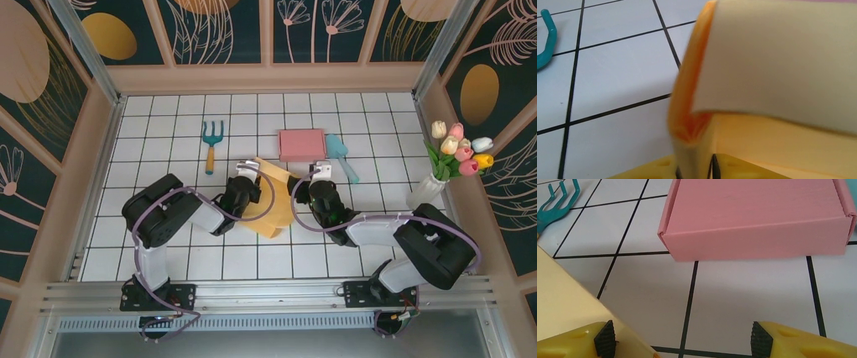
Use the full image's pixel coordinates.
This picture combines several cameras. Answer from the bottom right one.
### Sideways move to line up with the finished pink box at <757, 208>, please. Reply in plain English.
6.4 centimeters to the right.

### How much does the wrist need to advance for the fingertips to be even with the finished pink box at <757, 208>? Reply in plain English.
The finished pink box at <757, 208> is 12.7 centimeters ahead.

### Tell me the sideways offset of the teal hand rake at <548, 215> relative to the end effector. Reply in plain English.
21.0 centimeters to the left.

